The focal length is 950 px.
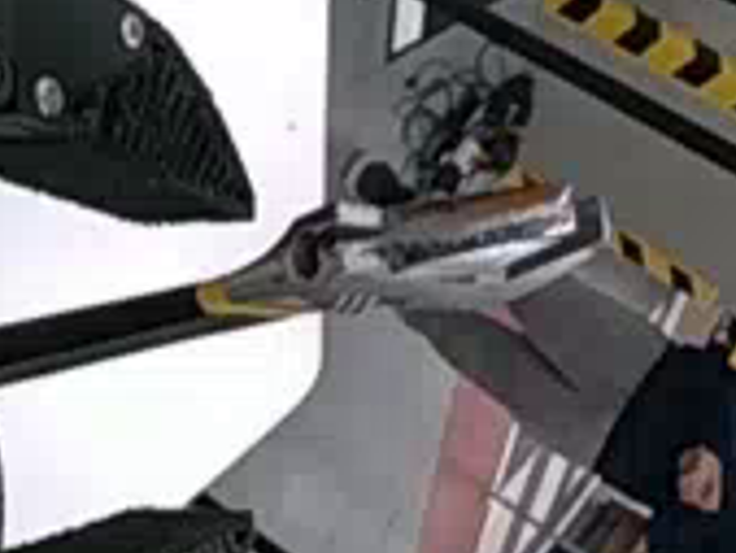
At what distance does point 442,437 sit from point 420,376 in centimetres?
68.7

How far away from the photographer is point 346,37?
2047mm

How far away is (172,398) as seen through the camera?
732 millimetres

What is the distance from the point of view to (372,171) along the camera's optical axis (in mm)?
2409

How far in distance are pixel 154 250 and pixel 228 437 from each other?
0.846 feet

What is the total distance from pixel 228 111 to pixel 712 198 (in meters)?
2.266

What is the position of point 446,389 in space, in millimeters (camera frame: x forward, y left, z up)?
(3813, -323, -459)

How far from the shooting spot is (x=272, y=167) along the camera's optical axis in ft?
2.216

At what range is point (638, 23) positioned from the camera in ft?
8.398

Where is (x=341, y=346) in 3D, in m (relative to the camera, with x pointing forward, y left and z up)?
(2.816, 0.064, -0.207)

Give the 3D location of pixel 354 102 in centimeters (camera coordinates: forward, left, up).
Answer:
(220.2, 1.6, 38.5)

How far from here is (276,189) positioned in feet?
2.270

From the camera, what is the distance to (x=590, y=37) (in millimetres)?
2676

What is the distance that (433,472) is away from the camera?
417.2cm

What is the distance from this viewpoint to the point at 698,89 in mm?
2492
